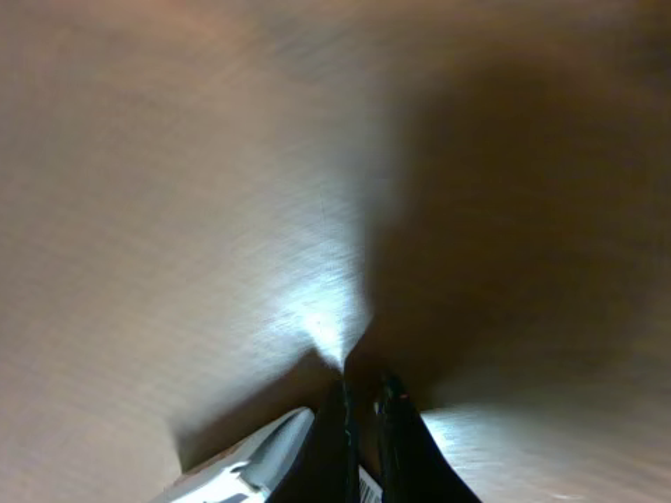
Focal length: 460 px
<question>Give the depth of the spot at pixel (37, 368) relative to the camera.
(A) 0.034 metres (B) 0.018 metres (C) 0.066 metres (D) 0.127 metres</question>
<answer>(D) 0.127 metres</answer>
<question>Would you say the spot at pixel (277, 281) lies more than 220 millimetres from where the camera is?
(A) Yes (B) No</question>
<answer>(B) No</answer>
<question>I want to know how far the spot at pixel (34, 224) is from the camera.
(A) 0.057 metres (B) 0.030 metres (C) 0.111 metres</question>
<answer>(C) 0.111 metres</answer>
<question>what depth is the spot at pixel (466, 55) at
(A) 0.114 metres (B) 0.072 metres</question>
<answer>(B) 0.072 metres</answer>
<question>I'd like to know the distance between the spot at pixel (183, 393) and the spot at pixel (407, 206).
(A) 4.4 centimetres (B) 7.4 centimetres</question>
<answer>(B) 7.4 centimetres</answer>
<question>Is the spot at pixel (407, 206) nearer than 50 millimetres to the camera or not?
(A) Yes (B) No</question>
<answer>(B) No</answer>
